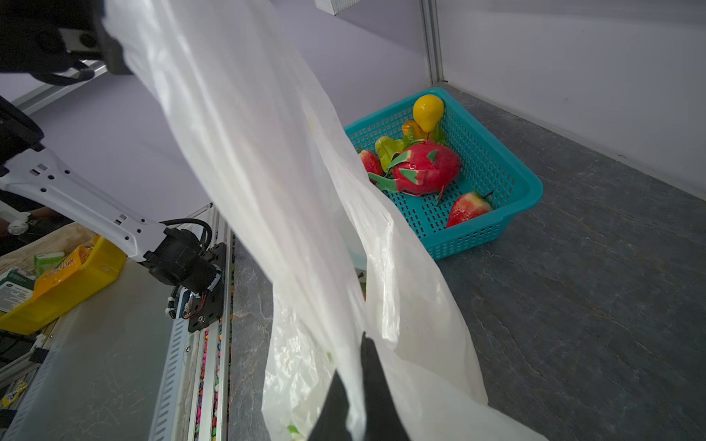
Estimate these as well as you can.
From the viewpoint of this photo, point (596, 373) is 10.2 inches away.
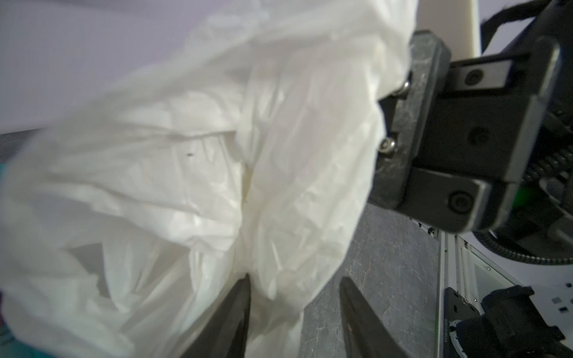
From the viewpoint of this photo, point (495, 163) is 2.7 inches away.
